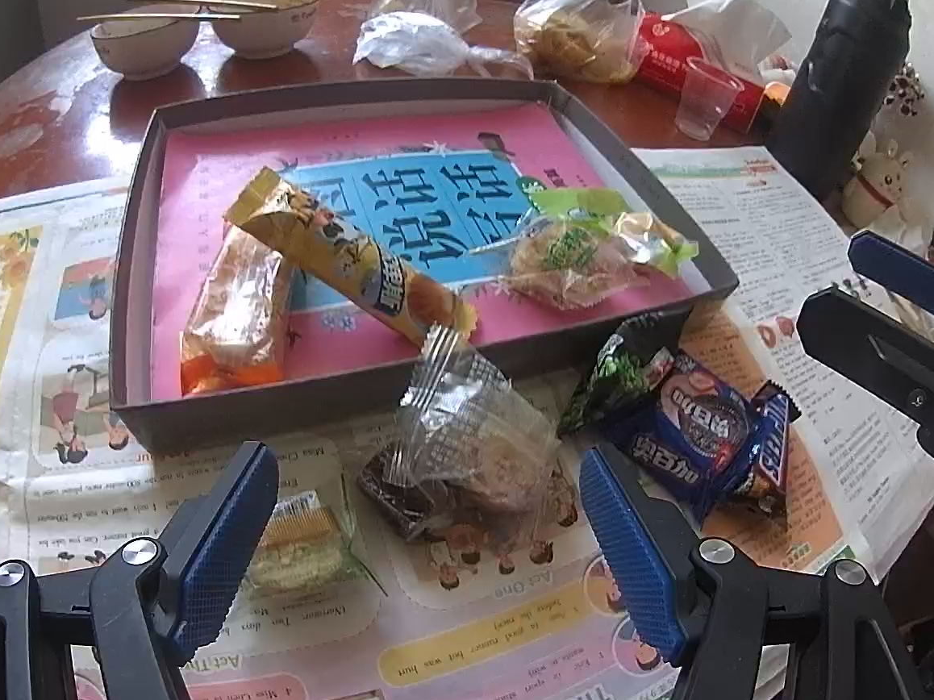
### Verify: width of the long yellow packet located at (284, 216) > 1.2 centimetres? (yes/no)
Yes

### How long is the long yellow packet located at (284, 216) at its longest point? I need it in centimetres. Roughly is fine. Reply in plain English.
The longest side of the long yellow packet located at (284, 216) is approximately 11 centimetres.

### Estimate the camera's range to the shallow grey box located at (306, 402). I need it in centimetres. Roughly is fine. Reply in plain English.
The camera sees the shallow grey box located at (306, 402) at a depth of 18 centimetres.

